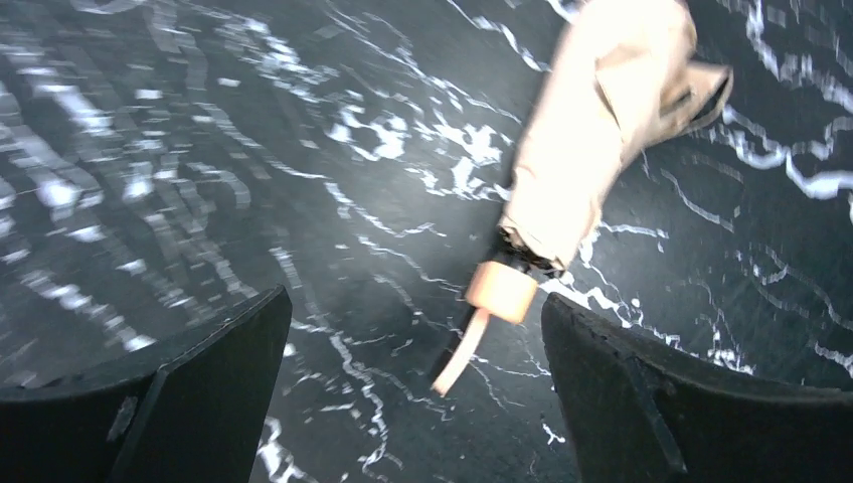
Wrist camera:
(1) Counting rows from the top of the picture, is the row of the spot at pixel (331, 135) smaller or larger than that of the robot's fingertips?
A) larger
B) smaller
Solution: B)
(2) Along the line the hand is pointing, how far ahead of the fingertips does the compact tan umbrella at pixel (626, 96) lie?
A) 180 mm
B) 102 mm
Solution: B)
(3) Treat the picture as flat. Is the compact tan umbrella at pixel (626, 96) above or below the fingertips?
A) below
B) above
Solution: B)
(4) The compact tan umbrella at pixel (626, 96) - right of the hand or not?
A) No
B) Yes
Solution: B)
